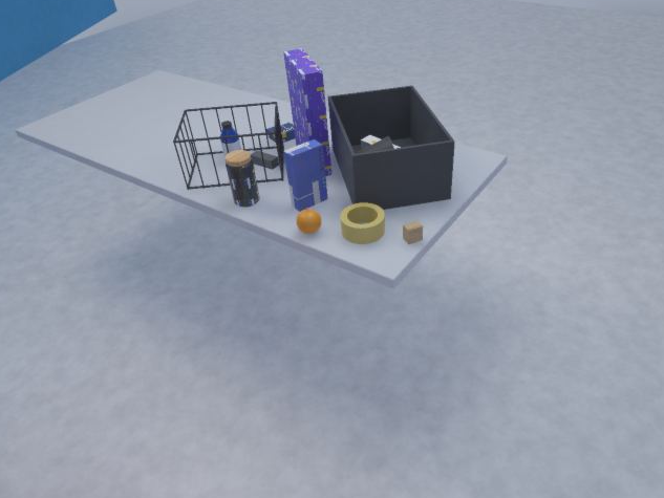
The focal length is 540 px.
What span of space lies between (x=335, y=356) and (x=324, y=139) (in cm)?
79.3

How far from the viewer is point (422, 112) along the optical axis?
154.5 centimetres

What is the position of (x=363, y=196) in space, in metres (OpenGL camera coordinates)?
(0.081, 0.135, -1.383)

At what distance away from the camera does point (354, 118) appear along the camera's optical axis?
165.5 centimetres

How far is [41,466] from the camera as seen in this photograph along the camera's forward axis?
65.58 inches

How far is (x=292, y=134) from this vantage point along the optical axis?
5.802ft

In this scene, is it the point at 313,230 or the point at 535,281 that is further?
the point at 535,281

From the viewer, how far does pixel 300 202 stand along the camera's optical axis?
142.7 centimetres

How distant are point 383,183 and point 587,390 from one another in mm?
995

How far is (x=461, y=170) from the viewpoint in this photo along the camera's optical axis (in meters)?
1.55

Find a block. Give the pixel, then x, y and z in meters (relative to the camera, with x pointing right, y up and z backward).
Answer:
(412,232), at (0.193, 0.040, -1.274)

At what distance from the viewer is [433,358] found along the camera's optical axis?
1860mm

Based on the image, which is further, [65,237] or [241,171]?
[65,237]

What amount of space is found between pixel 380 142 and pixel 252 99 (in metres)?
0.83

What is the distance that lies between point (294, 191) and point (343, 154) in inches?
6.91

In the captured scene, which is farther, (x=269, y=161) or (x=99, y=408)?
(x=99, y=408)

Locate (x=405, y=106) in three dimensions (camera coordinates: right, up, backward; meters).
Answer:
(0.226, 0.438, -1.656)

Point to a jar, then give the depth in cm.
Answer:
(242, 178), 141.9 cm

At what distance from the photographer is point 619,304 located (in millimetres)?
1985

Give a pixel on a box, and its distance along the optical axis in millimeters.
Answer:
[307, 102], 1430 millimeters
